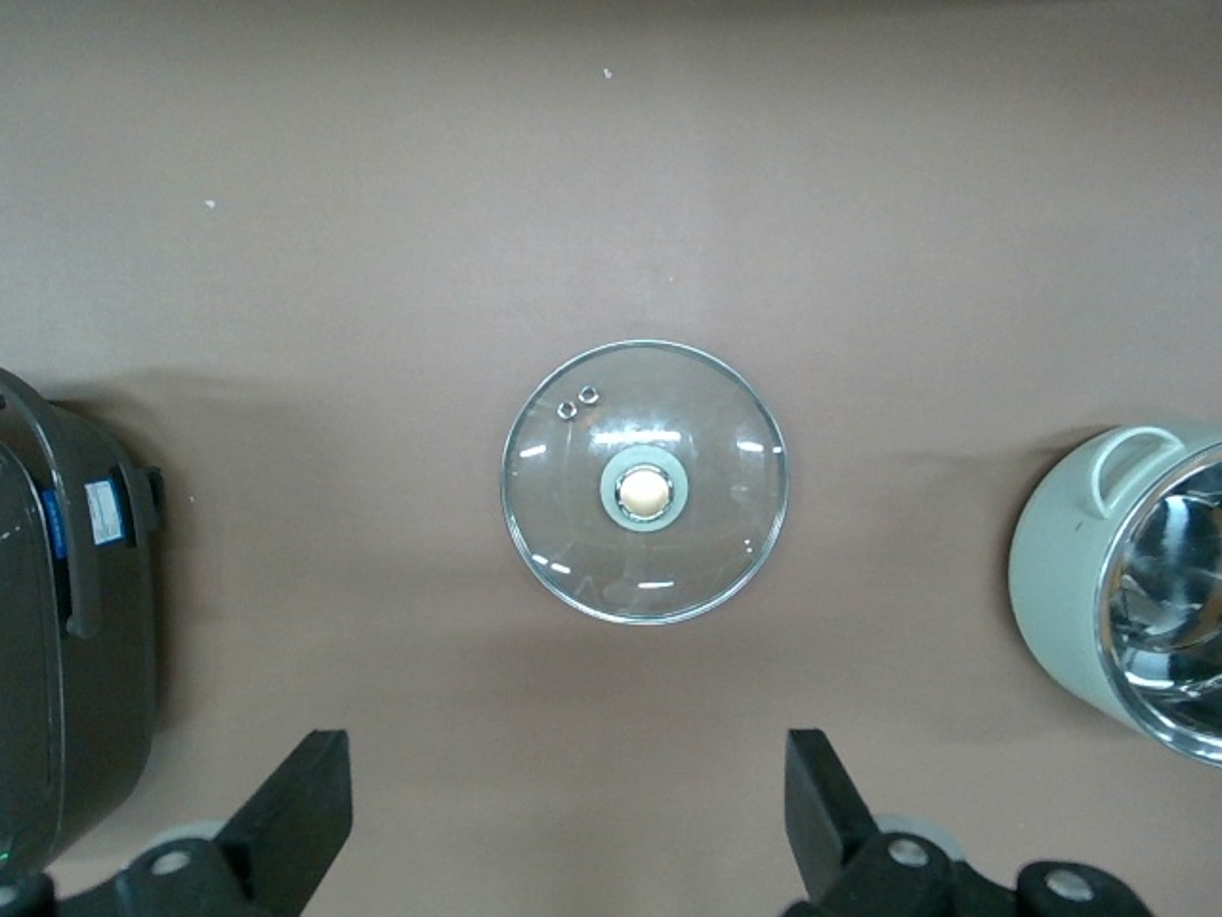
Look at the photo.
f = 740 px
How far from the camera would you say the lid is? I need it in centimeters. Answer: 61 cm.
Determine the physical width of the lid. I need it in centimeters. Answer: 24 cm.
